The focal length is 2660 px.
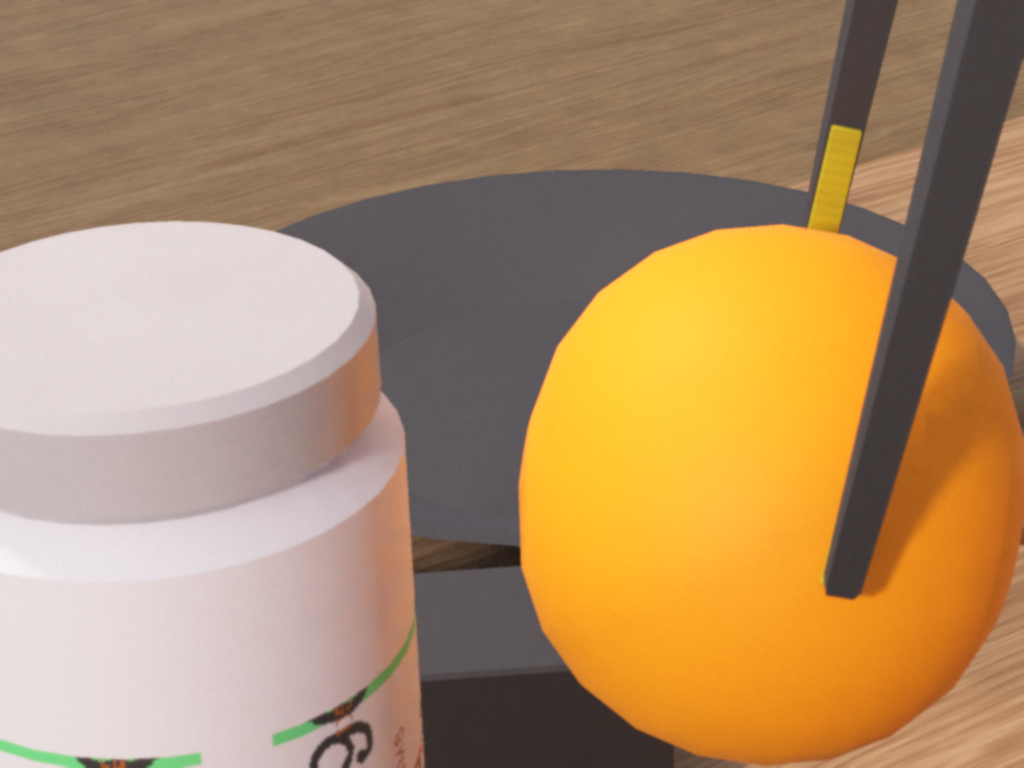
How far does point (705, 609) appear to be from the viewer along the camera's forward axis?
0.342 meters

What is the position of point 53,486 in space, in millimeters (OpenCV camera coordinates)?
(-53, 12, 309)

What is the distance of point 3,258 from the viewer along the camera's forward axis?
0.347 meters

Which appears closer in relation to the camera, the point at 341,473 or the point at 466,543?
the point at 341,473

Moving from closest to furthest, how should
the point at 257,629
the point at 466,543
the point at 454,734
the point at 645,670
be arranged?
the point at 257,629
the point at 645,670
the point at 454,734
the point at 466,543

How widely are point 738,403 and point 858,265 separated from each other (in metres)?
0.030

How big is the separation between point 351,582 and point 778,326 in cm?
6.6

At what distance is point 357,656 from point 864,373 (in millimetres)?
75

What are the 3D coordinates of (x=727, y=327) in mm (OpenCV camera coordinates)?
(28, -7, 346)

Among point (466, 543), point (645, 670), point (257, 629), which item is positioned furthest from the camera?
point (466, 543)

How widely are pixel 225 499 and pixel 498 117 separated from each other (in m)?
3.019

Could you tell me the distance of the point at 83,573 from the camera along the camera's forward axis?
311mm

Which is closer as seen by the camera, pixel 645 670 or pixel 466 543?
pixel 645 670

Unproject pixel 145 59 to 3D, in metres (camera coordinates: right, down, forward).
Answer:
(-0.490, -0.434, 3.554)

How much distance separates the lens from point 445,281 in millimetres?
657

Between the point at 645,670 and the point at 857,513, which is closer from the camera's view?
the point at 857,513

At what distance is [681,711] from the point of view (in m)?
0.354

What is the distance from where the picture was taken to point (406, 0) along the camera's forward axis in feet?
12.264

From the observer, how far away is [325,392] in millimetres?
317

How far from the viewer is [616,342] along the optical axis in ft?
1.161

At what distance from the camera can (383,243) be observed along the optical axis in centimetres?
66.1

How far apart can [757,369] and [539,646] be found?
134 mm

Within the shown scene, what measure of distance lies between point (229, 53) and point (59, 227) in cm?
59.8
